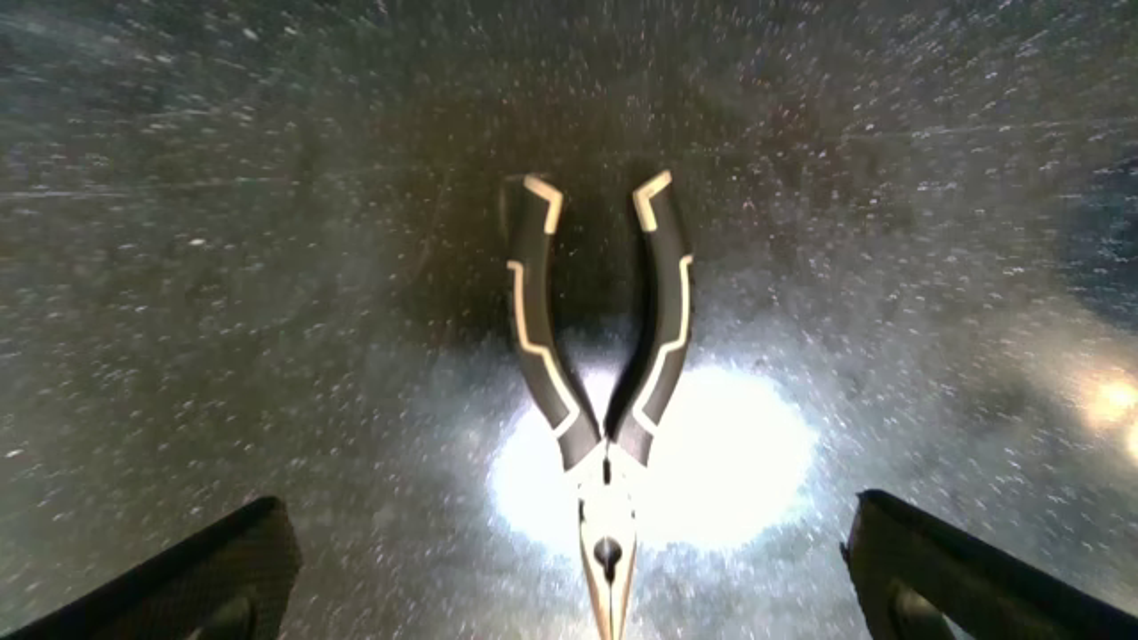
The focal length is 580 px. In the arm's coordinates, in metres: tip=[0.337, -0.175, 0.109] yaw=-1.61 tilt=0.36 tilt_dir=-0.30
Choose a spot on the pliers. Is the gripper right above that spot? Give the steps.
Pliers: at (601, 452)
Spot straight below the gripper: (550, 403)
Error right in the picture ≈ 0.018 m
Error up in the picture ≈ -0.021 m
Picture right, in the arm's axes = (cos(yaw), sin(yaw)) = (cos(-1.61), sin(-1.61)) = (-0.039, -0.999)
Picture up, in the arm's axes = (-sin(yaw), cos(yaw)) = (0.999, -0.039)
Move = error right × picture right + error up × picture up = 0.018 × (-0.039, -0.999) + (-0.021) × (0.999, -0.039) = (-0.022, -0.017) m
Target = tip + move = (0.337, -0.175) + (-0.022, -0.017) = (0.315, -0.192) m
Length of the move = √((-0.022)² + (-0.017)²) = 0.028 m
Lined up (within 0.02 m)? 0.028 ≥ 0.02, so no
